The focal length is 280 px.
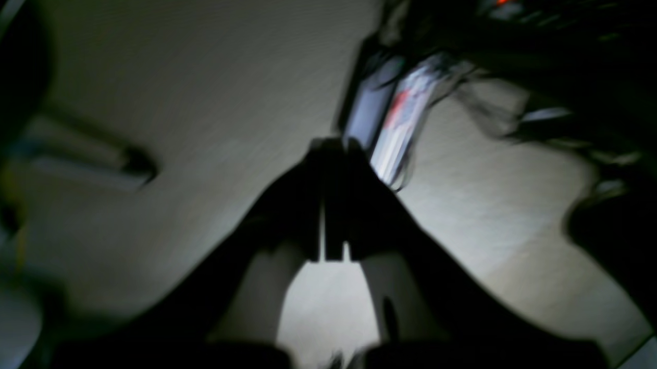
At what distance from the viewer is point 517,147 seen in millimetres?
717

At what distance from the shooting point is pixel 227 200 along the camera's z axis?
0.75 metres

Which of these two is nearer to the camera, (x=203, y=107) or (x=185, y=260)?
(x=203, y=107)

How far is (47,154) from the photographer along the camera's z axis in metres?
0.51

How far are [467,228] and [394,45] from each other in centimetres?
59.9

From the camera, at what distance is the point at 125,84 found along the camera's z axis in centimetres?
58.1

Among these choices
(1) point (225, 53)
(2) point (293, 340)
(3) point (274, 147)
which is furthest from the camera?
(2) point (293, 340)

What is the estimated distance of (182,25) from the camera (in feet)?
1.75

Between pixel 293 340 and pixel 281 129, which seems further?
pixel 293 340

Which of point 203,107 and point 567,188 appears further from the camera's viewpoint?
point 567,188

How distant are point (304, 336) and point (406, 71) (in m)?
1.00

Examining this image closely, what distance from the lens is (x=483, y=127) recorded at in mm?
681

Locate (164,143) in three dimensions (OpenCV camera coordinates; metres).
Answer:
(-0.371, -0.093, 0.650)

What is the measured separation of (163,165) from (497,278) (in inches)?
44.23

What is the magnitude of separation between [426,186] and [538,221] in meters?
0.42

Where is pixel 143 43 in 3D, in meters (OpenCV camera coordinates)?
(-0.353, -0.268, 0.546)

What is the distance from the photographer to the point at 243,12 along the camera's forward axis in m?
0.53

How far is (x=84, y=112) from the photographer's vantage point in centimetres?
60.5

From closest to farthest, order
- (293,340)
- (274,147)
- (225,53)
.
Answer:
1. (225,53)
2. (274,147)
3. (293,340)

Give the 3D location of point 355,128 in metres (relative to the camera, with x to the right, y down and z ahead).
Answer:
(0.060, -0.123, 0.623)

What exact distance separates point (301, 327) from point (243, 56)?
0.94m

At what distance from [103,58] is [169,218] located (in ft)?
1.30

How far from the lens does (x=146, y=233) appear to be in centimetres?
78.7
